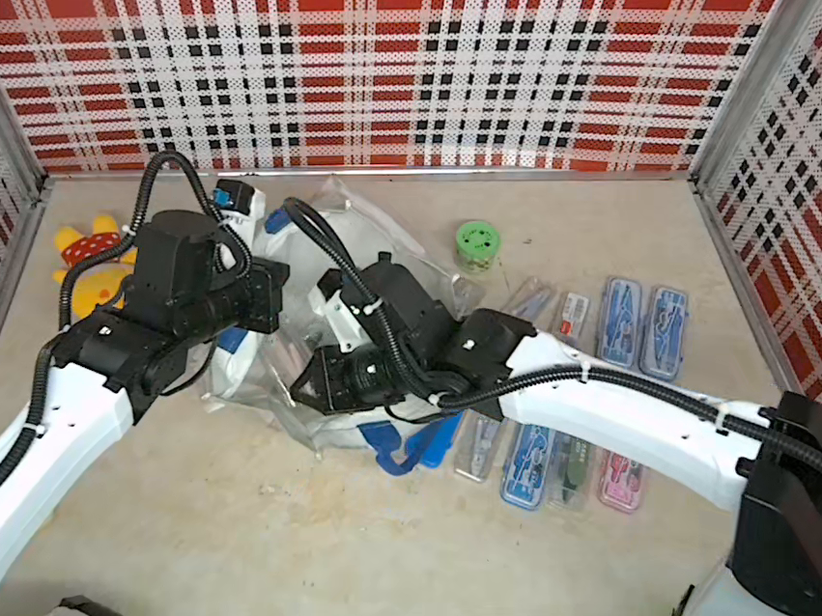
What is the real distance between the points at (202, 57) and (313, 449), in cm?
65.5
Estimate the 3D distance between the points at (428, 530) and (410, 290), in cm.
39.5
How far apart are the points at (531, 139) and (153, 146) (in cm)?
66.7
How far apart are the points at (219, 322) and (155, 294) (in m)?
0.089
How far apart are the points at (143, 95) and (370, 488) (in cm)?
71.2
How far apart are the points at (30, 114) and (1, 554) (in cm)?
88.9
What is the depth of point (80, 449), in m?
0.496
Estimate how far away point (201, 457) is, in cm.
90.9
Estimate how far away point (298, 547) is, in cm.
84.6
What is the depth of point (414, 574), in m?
0.829
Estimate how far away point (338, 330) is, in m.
0.713
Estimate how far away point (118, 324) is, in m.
0.561
